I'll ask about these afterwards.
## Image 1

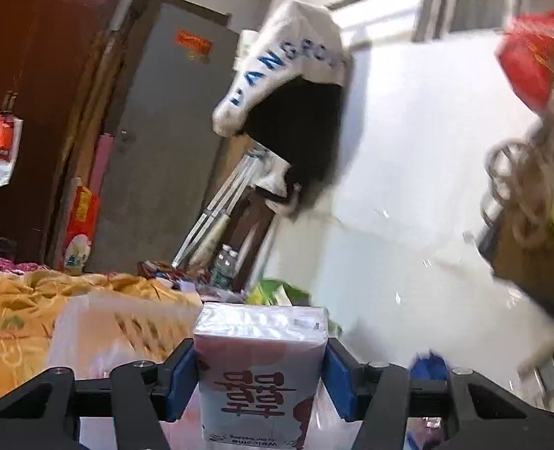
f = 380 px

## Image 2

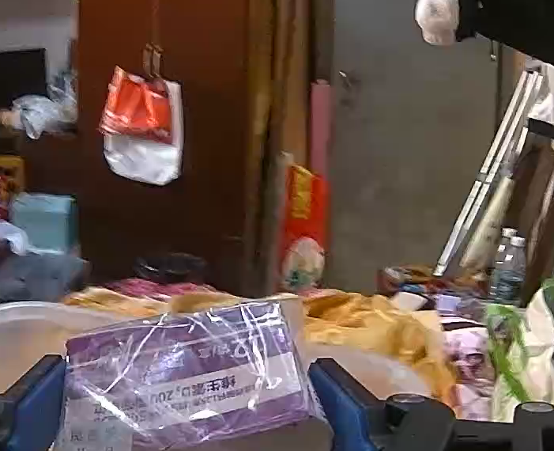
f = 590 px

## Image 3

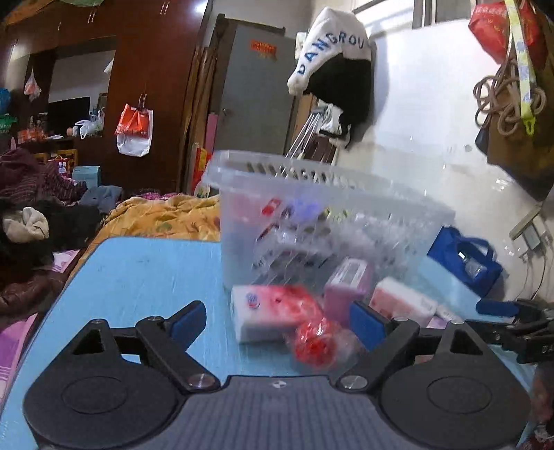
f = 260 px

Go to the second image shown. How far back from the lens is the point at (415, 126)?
Roughly 255.5 cm
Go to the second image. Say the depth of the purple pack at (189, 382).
Roughly 12.0 cm
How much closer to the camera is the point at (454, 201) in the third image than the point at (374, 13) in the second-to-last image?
172.5 cm
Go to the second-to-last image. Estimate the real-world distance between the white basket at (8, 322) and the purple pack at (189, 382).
Roughly 28.0 cm
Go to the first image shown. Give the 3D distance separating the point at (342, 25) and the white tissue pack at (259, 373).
Roughly 176.2 cm
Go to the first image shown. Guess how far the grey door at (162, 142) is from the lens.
Roughly 252.1 cm
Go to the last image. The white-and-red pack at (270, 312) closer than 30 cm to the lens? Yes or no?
Yes
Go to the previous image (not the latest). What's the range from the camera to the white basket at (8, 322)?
Roughly 35.1 cm
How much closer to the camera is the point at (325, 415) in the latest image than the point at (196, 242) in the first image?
189.1 cm
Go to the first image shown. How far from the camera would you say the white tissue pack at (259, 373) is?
Roughly 13.1 cm
